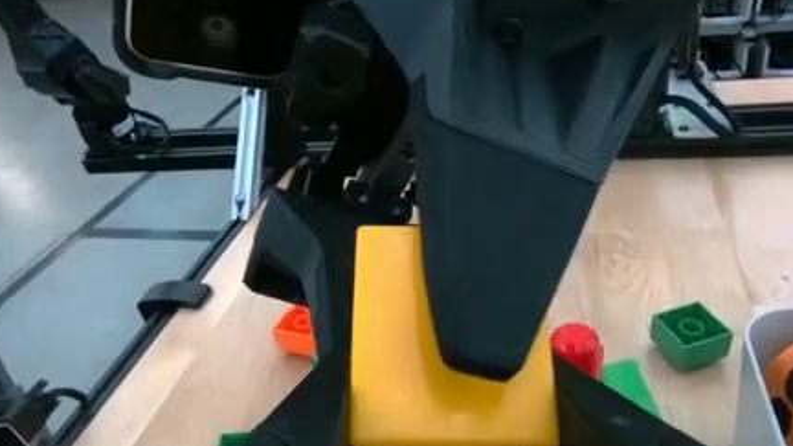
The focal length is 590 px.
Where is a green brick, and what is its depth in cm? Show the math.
Pixel: (691, 336)
Opposite edges: (659, 351), (719, 321)
Span in the image = sqrt((719 - 659)**2 + (351 - 321)**2) = 67 px
True span ~ 3.7 cm
Distance from the camera = focal length * true span / span in the image = 590 * 3.7 / 67 = 32.6 cm
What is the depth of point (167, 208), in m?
2.545
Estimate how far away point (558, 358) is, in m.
0.102
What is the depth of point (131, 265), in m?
2.210
